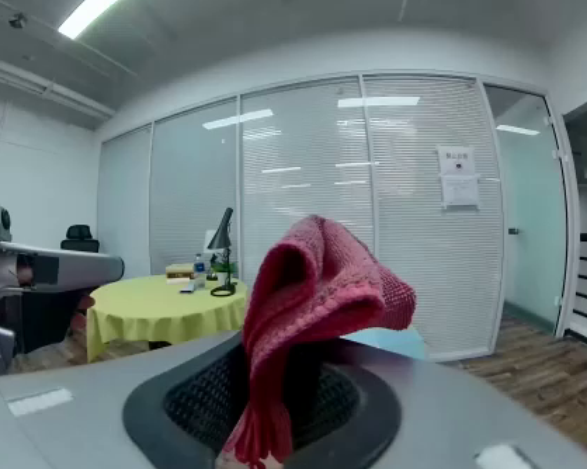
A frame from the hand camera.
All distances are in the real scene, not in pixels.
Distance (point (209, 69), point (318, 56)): 1.22 meters
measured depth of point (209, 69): 1.88 meters
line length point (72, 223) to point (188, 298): 2.73 meters
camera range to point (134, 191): 2.15 meters
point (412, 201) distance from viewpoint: 1.58 meters
